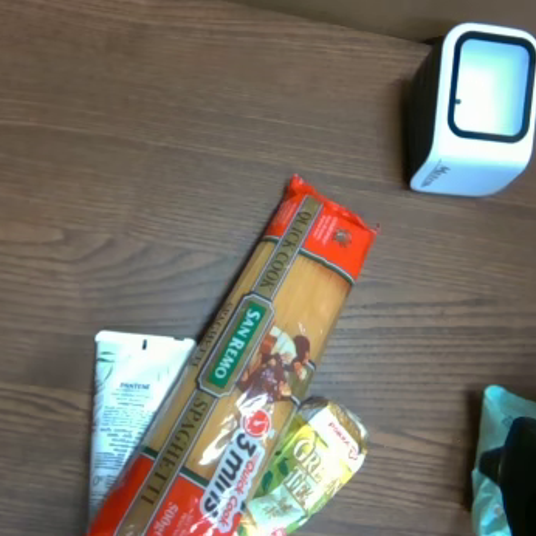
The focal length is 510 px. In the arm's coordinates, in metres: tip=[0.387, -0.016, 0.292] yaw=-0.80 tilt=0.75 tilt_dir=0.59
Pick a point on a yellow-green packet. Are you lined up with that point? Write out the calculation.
Yellow-green packet: at (318, 457)
Where the gripper would land if lowered vertically: (167, 421)
Error right in the picture ≈ 0.104 m
Error up in the picture ≈ -0.025 m
Picture right, in the arm's axes = (cos(yaw), sin(yaw)) = (cos(-0.80), sin(-0.80)) = (0.697, -0.717)
Picture up, in the arm's axes = (-sin(yaw), cos(yaw)) = (0.717, 0.697)
Move = error right × picture right + error up × picture up = 0.104 × (0.697, -0.717) + (-0.025) × (0.717, 0.697) = (0.055, -0.092) m
Goal = tip + move = (0.387, -0.016) + (0.055, -0.092) = (0.442, -0.108) m
Distance to move = √(0.055² + (-0.092)²) = 0.107 m
Lined up (within 0.02 m)? 0.107 ≥ 0.02, so no
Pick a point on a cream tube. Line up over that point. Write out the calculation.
Cream tube: at (140, 358)
Where the gripper would land if lowered vertically: (167, 421)
Error right in the picture ≈ -0.020 m
Error up in the picture ≈ 0.043 m
Picture right, in the arm's axes = (cos(yaw), sin(yaw)) = (cos(-0.80), sin(-0.80)) = (0.697, -0.717)
Picture up, in the arm's axes = (-sin(yaw), cos(yaw)) = (0.717, 0.697)
Move = error right × picture right + error up × picture up = -0.020 × (0.697, -0.717) + 0.043 × (0.717, 0.697) = (0.017, 0.044) m
Goal = tip + move = (0.387, -0.016) + (0.017, 0.044) = (0.404, 0.028) m
Distance to move = √(0.017² + 0.044²) = 0.047 m
Lined up already (within 0.02 m)? 0.047 ≥ 0.02, so no
